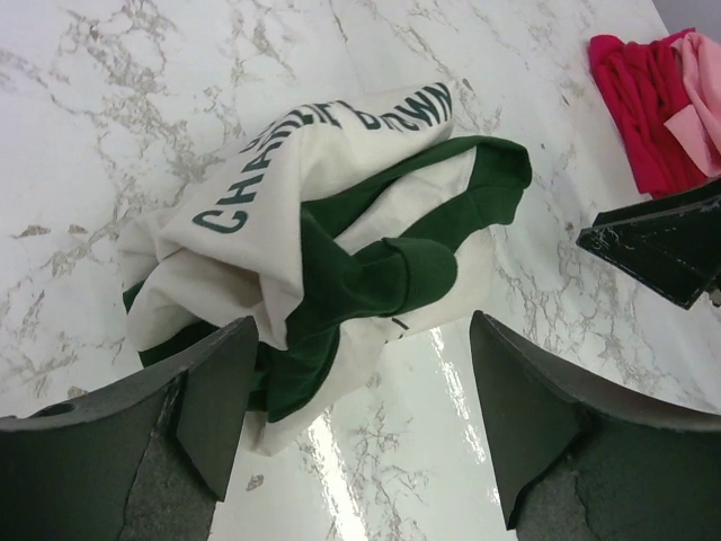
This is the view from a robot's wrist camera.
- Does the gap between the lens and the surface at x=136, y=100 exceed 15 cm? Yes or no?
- yes
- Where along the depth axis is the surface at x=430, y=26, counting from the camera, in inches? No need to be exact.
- It's roughly 16 in from the lens.
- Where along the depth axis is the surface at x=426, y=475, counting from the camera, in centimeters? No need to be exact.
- Approximately 29 cm.
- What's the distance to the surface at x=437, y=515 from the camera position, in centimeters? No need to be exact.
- 28 cm.
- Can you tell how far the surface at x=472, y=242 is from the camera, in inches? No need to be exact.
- Approximately 11 in.
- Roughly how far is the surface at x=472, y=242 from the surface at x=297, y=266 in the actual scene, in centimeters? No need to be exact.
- Roughly 15 cm in a straight line.
